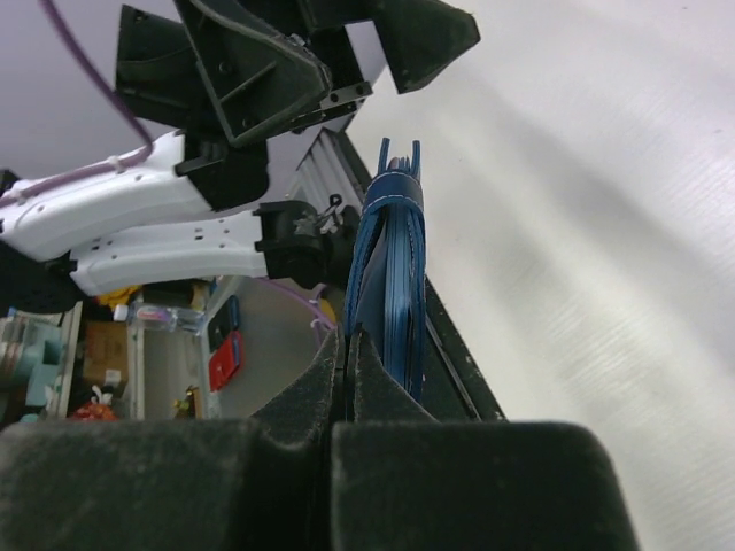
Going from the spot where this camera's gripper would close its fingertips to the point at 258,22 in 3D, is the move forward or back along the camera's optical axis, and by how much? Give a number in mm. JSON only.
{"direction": "forward", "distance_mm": 62}

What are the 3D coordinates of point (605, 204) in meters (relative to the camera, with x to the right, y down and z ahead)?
(0.189, -0.059, 0.359)

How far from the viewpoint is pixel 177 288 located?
2.820 metres

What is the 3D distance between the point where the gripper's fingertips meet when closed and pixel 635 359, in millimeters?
264

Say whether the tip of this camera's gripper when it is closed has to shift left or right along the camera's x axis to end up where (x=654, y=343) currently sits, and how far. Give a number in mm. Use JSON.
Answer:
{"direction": "right", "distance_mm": 205}

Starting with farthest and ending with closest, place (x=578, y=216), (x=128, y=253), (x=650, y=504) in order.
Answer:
(x=128, y=253)
(x=578, y=216)
(x=650, y=504)

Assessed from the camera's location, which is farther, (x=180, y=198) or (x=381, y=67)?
(x=381, y=67)

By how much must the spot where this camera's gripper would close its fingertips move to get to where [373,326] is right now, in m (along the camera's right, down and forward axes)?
(0.007, -0.003, 0.003)

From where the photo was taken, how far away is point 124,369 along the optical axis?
7.552ft

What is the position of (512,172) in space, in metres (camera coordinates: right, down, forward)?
(0.138, -0.102, 0.438)

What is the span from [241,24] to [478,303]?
31.8 cm

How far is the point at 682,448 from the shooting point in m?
0.288

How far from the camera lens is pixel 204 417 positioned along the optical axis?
0.900 meters

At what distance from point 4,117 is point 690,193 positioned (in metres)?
0.774

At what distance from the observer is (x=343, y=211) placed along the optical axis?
654mm

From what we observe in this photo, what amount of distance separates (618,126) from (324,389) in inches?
14.70

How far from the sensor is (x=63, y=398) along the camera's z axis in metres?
1.972

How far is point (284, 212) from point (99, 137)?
34.9 centimetres

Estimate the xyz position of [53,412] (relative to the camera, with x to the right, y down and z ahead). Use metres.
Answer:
(-1.364, 0.580, 1.915)

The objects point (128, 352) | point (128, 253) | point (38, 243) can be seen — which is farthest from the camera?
point (128, 352)

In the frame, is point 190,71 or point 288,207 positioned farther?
point 288,207

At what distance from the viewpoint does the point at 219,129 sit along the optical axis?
348 millimetres

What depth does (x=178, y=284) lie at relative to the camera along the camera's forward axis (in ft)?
9.310

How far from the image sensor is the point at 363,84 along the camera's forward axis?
11.59 inches

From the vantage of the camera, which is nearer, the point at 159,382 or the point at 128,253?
the point at 128,253

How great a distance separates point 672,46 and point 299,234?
370mm

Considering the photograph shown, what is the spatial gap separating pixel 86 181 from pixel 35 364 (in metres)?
2.111
